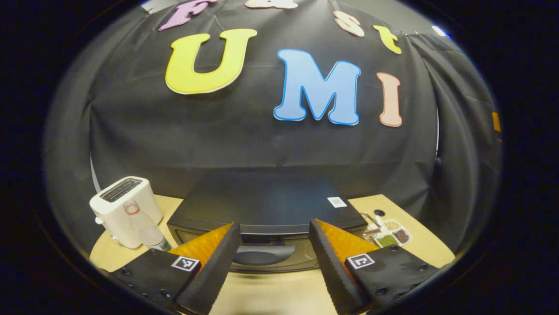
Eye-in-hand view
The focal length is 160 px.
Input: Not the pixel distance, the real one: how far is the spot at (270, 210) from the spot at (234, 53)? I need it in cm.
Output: 55.2 centimetres
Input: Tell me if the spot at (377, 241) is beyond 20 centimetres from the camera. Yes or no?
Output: yes
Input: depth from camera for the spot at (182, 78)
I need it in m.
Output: 0.395 metres
